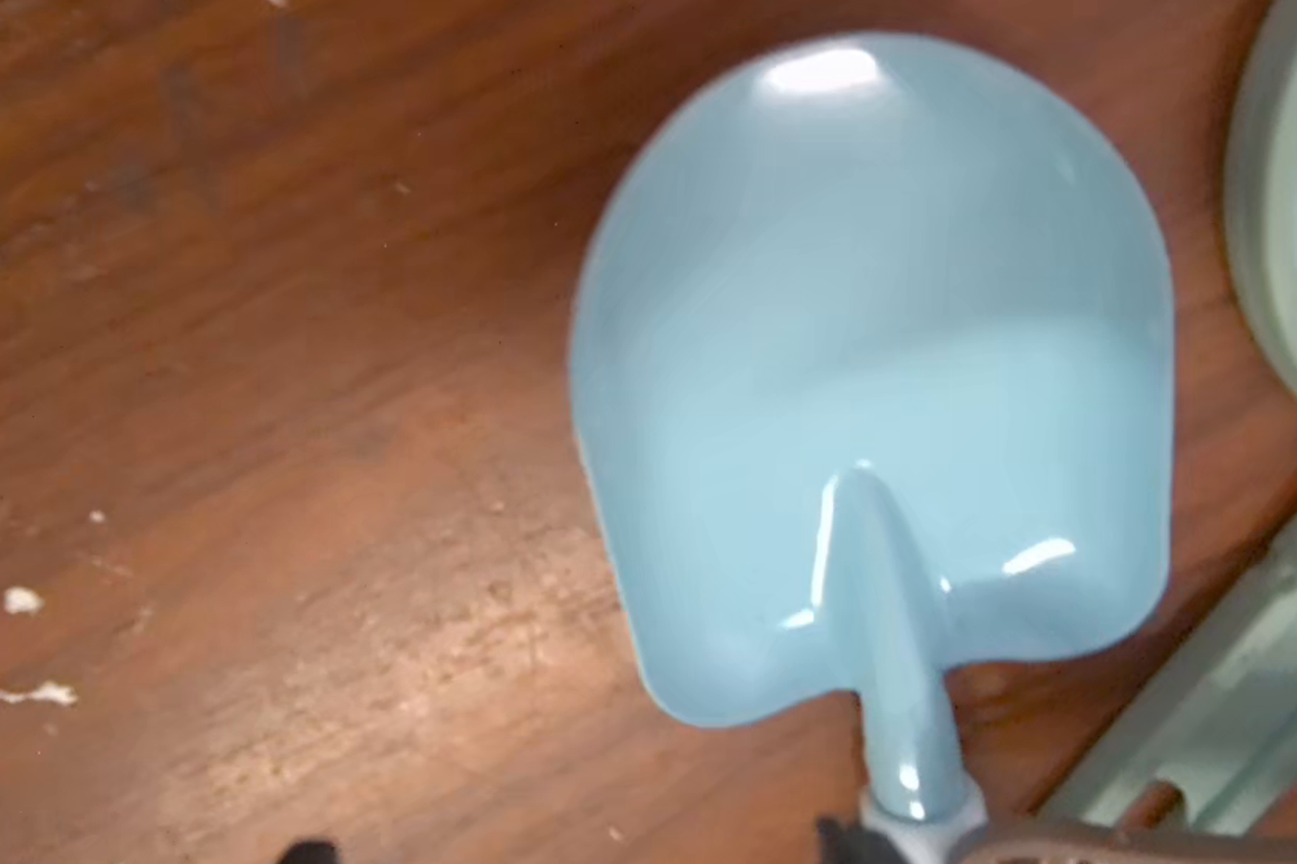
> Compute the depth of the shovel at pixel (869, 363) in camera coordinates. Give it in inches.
5.6
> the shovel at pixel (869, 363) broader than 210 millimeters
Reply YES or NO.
NO
